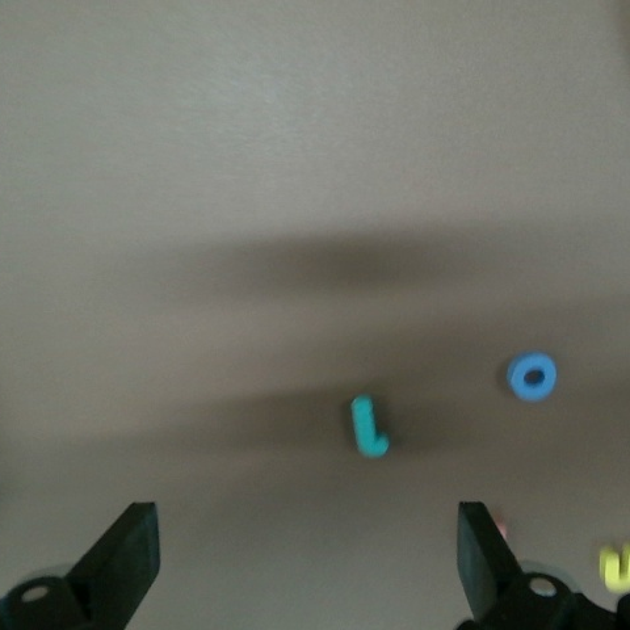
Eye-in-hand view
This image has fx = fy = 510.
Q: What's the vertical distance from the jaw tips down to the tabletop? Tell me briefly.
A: I'd estimate 10.8 cm.
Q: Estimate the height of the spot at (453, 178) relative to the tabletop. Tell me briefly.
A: Its height is 0.0 cm.
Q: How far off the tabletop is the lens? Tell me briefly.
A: It's 25.1 cm up.
